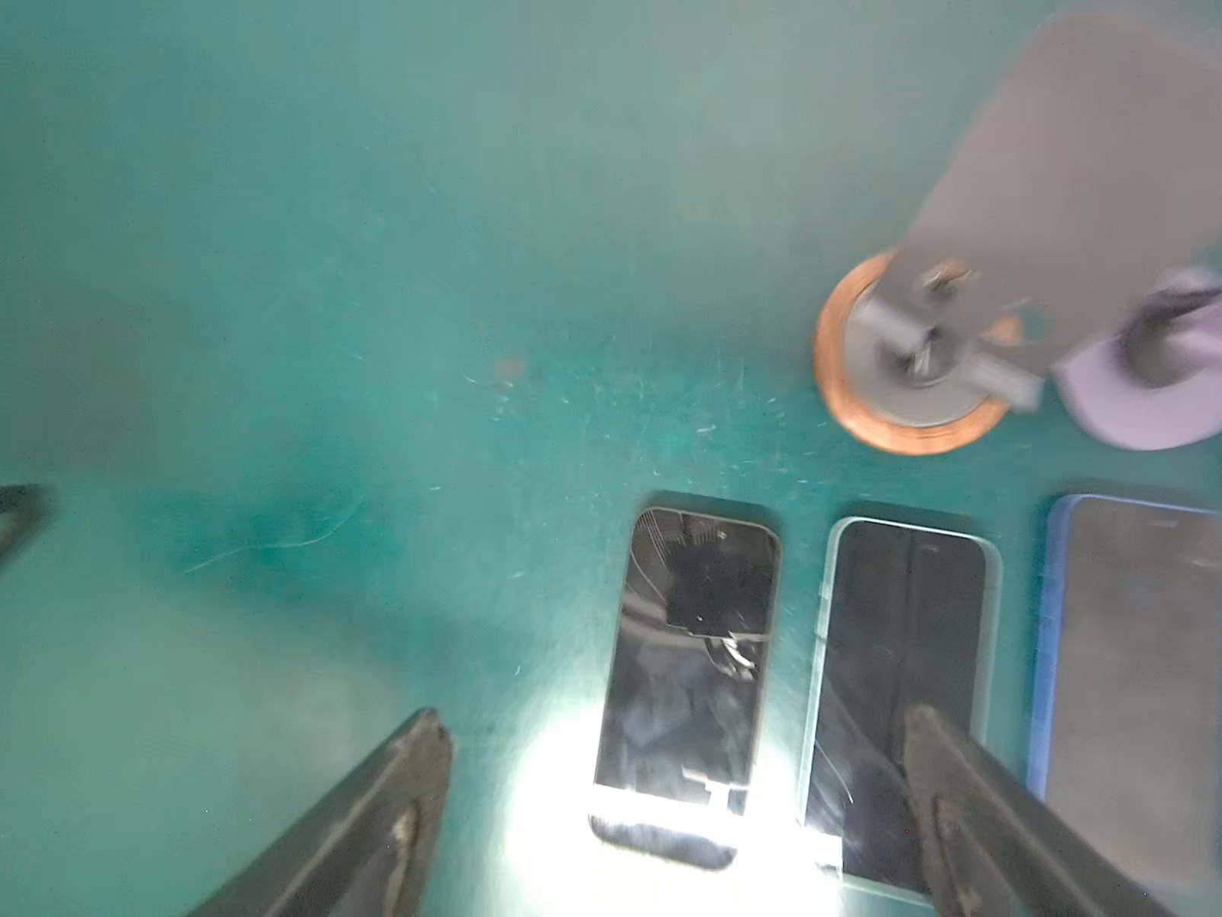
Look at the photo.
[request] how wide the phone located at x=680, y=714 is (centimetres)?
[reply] I'd say 7.2 centimetres.
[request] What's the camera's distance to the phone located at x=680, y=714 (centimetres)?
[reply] It's 24.5 centimetres away.
